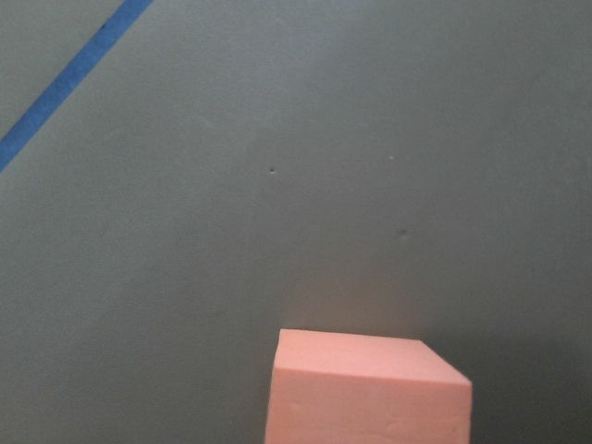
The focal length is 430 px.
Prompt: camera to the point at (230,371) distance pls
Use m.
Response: 0.190 m.

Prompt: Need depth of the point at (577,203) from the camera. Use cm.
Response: 19.2 cm.

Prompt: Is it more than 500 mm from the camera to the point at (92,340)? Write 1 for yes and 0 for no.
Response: 0

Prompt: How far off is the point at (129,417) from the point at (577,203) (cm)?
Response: 22.0 cm.

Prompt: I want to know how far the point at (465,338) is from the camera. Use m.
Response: 0.190 m.

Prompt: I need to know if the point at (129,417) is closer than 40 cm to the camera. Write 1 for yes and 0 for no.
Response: 1

